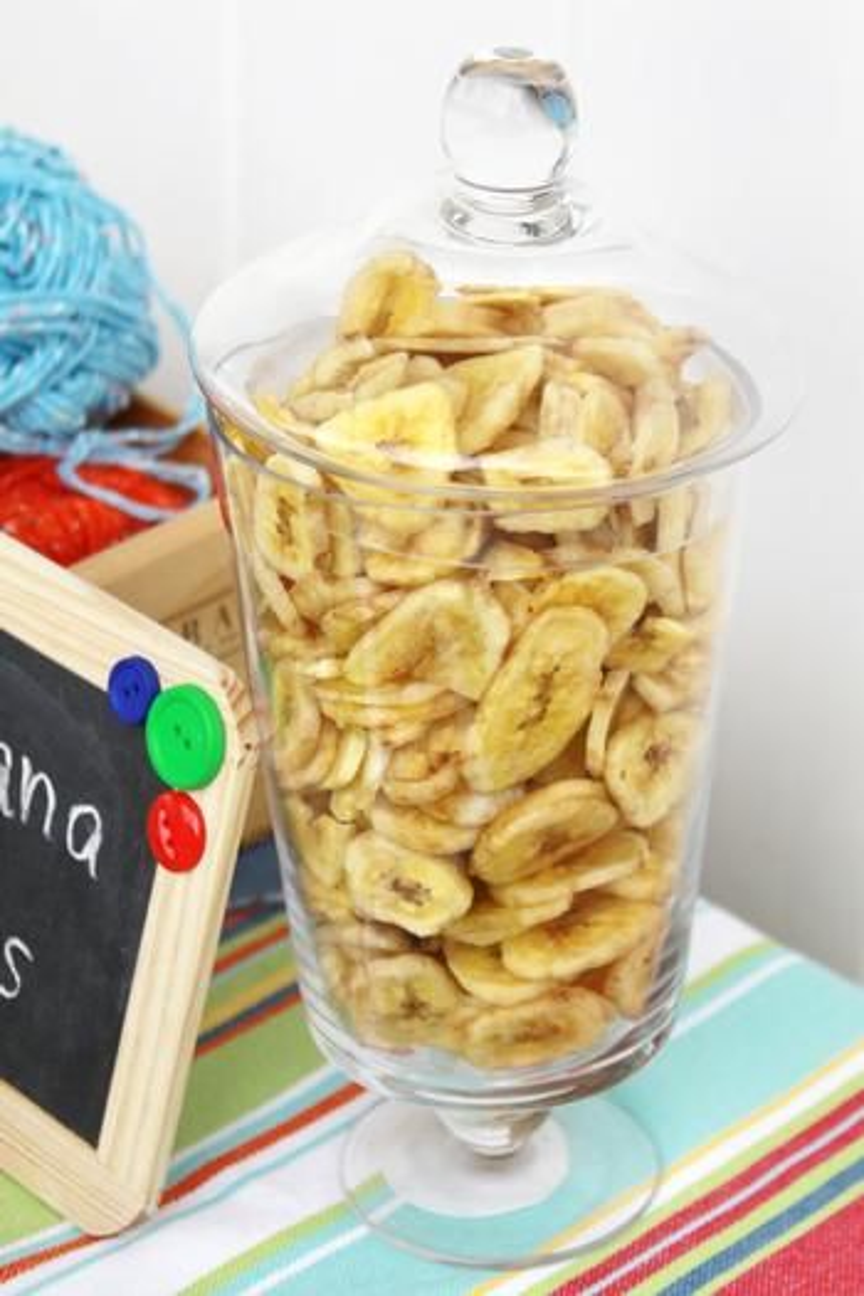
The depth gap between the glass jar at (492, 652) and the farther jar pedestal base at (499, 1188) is 11.8 cm.
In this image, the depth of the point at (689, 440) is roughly 68.5 cm.
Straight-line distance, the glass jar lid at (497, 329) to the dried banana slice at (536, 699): 8.3 cm.
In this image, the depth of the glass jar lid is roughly 70.3 cm.
